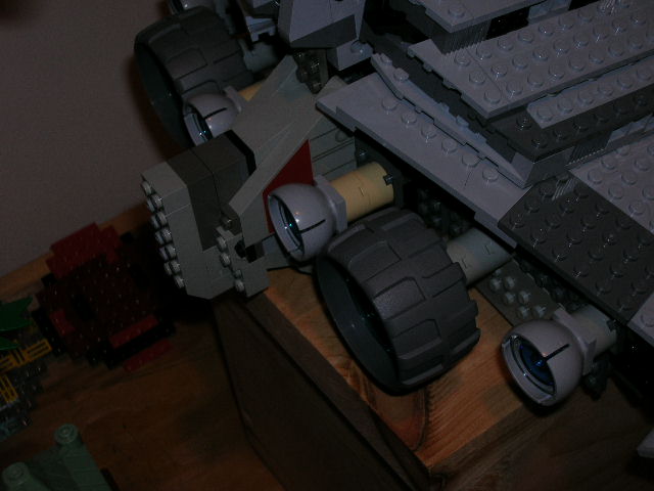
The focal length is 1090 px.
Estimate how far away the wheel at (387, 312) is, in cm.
35.7
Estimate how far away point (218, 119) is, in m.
0.400
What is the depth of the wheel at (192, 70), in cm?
43.9
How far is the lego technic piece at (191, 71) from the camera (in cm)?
43.9
